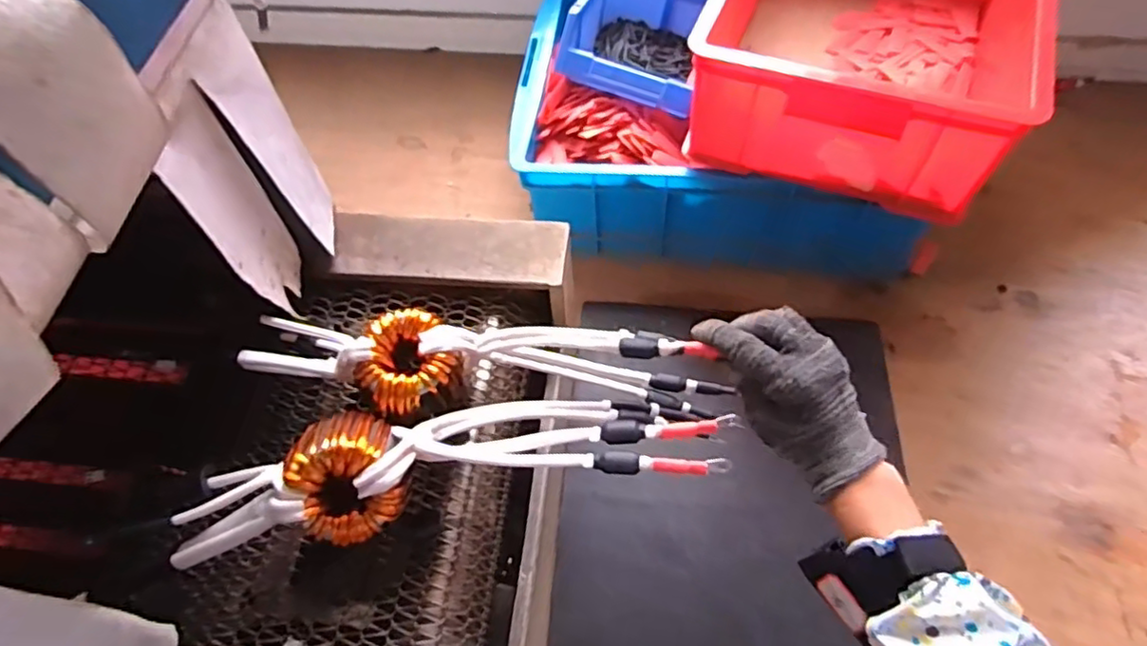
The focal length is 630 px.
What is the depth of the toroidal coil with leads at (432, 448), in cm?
44.4
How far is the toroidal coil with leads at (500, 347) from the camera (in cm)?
48.1
